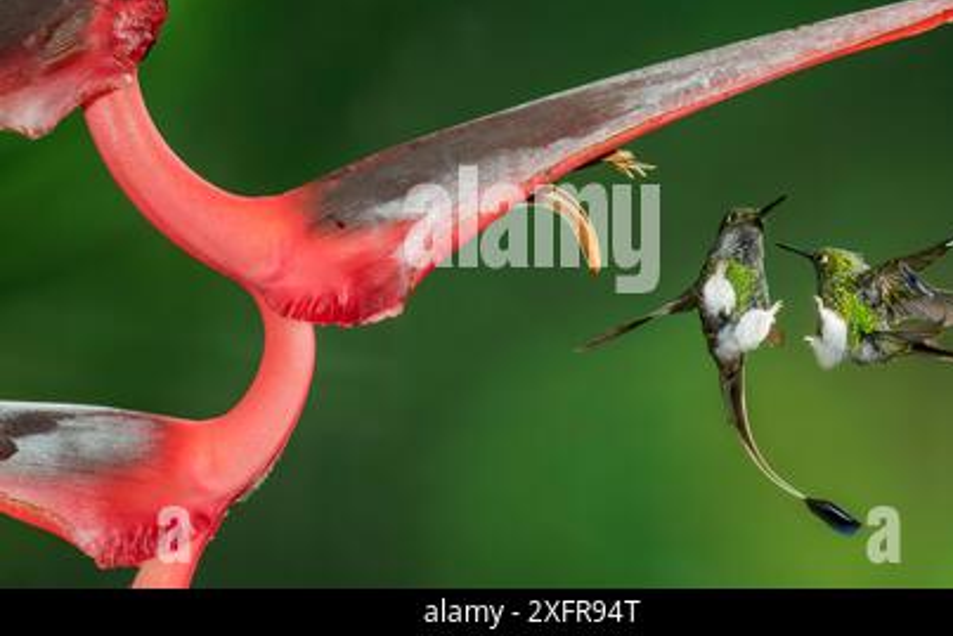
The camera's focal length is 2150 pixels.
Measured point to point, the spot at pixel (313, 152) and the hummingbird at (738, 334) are 0.213 m apart.
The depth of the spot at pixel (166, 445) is 0.567 m.
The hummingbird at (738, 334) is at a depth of 0.704 m.
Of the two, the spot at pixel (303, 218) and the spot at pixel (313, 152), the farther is the spot at pixel (313, 152).
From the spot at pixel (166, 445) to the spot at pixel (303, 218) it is 0.072 m.
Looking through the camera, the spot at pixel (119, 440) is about 0.566 m away.
